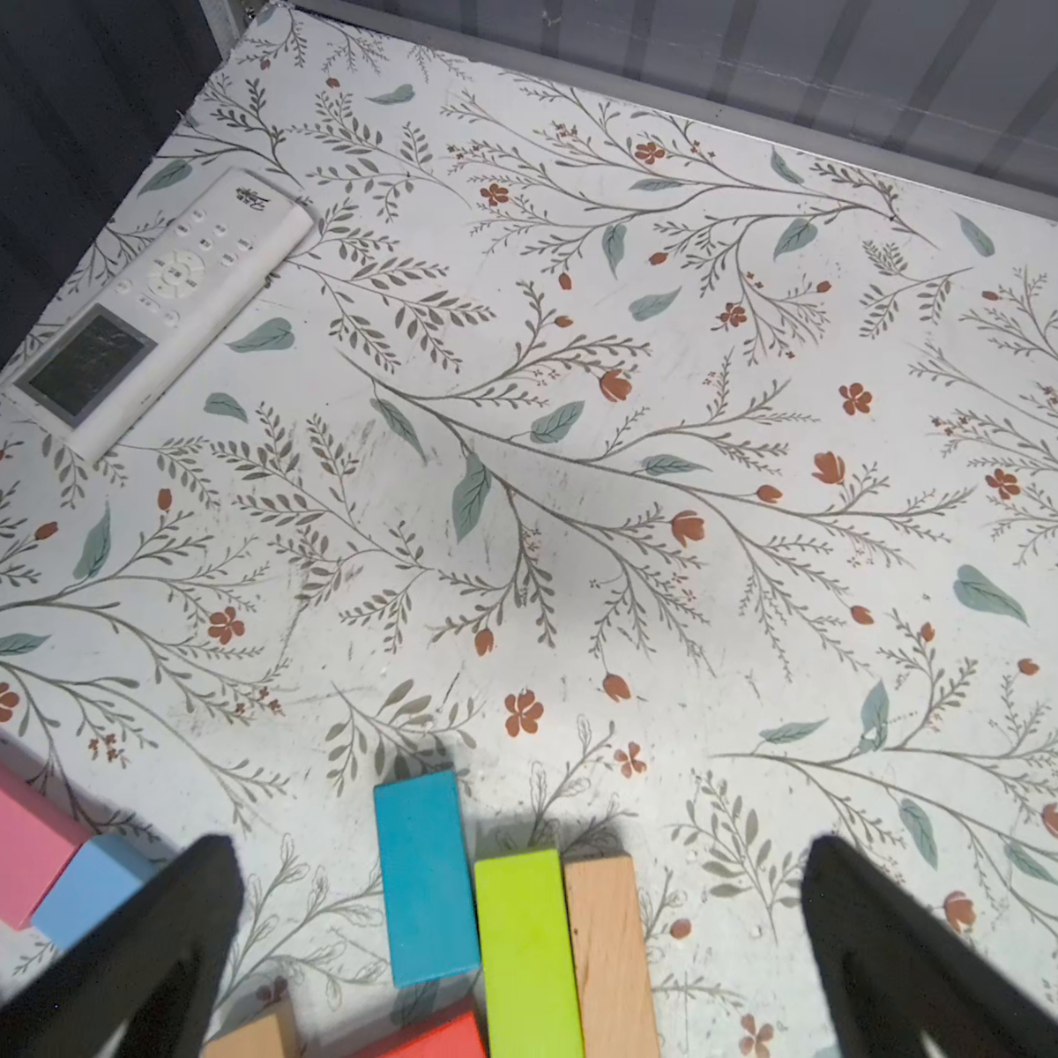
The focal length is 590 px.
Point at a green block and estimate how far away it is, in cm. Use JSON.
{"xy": [527, 972], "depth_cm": 20.0}
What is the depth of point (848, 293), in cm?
30.8
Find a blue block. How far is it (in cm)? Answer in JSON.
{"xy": [421, 835], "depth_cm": 21.1}
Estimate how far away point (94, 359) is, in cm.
26.7
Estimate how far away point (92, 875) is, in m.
0.204
